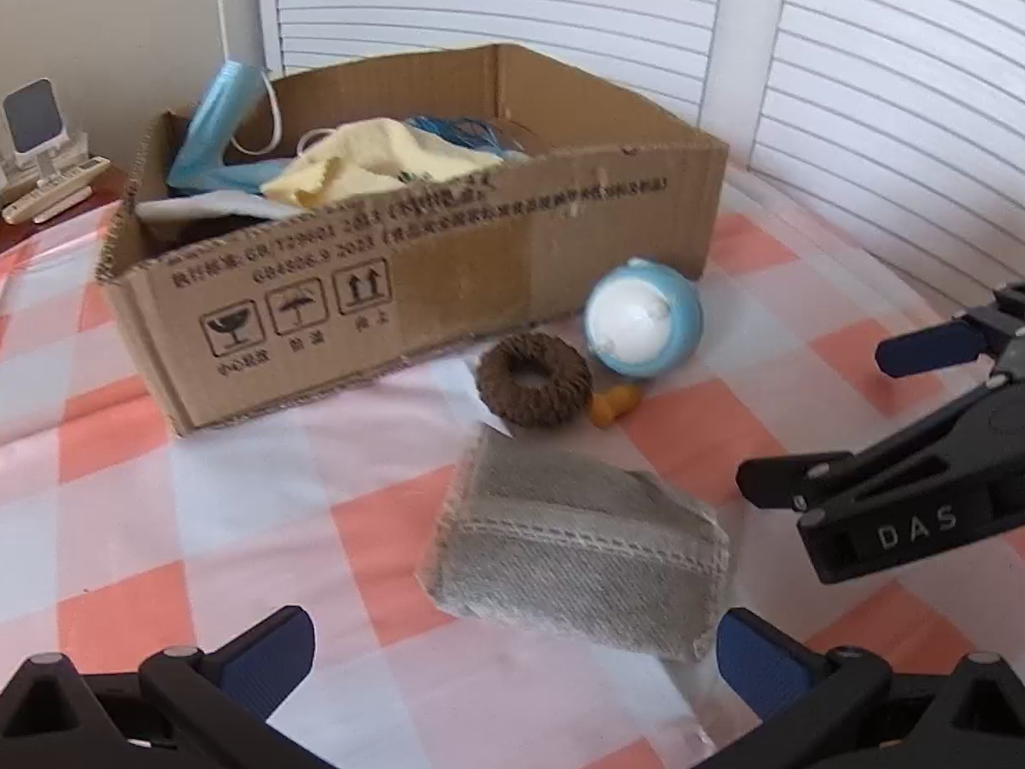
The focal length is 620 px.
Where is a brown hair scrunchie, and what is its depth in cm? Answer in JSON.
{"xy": [536, 382], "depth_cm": 22.9}
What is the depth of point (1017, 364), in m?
0.14
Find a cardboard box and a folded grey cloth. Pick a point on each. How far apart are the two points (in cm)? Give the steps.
Cardboard box: at (440, 274), depth: about 21.6 cm
Folded grey cloth: at (581, 548), depth: about 17.4 cm
Offset in the image plane: about 10.3 cm
Depth offset = 21.6 - 17.4 = 4.2 cm
Straight-line distance = sqrt(offset in the image plane^2 + depth offset^2) = sqrt(10.3^2 + 4.2^2) = 11.1 cm
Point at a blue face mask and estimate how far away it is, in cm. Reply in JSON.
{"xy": [215, 124], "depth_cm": 29.5}
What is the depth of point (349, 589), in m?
0.18
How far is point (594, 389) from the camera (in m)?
0.24
